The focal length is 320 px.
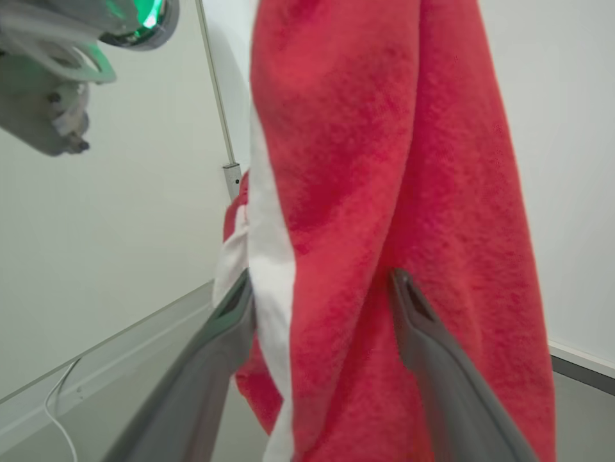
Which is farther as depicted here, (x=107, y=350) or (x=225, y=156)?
(x=225, y=156)

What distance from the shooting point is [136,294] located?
703mm

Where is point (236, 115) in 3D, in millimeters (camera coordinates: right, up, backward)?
(-178, 288, -818)

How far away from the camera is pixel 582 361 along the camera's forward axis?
1.824ft

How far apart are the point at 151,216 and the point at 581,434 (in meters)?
0.915

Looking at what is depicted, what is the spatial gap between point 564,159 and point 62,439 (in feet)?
3.192

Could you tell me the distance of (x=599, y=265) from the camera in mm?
489

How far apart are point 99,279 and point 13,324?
15.0cm

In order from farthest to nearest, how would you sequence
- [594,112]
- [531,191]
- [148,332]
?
[148,332]
[531,191]
[594,112]

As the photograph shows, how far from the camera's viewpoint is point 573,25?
1.345 ft

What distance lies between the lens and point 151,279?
725 millimetres

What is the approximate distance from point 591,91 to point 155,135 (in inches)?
30.07

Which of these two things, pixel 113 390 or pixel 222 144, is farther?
pixel 222 144

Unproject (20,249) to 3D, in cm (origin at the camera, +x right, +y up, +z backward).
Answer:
(-48.1, -3.1, -53.9)

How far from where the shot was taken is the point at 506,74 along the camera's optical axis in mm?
490

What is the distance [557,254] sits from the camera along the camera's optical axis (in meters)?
0.533

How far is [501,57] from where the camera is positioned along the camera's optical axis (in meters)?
0.485
